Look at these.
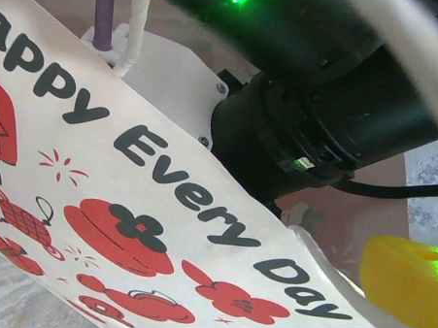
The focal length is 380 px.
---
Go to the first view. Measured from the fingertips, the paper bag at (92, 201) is 8.3 centimetres away.
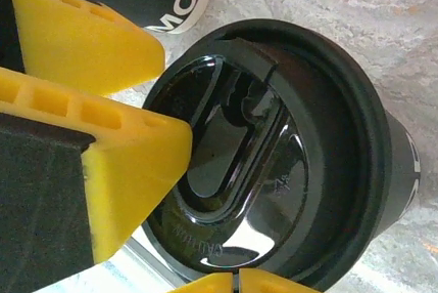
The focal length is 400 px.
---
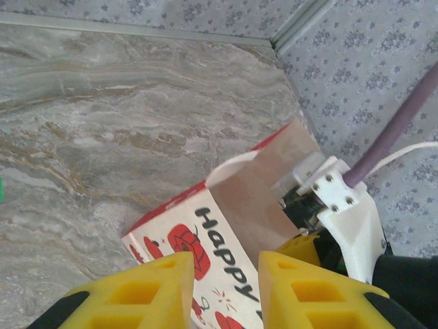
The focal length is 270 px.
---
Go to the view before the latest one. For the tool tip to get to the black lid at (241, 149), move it 0.2 centimetres right, 2.1 centimetres up and 3.2 centimetres forward.
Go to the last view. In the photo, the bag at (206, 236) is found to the left of the gripper.
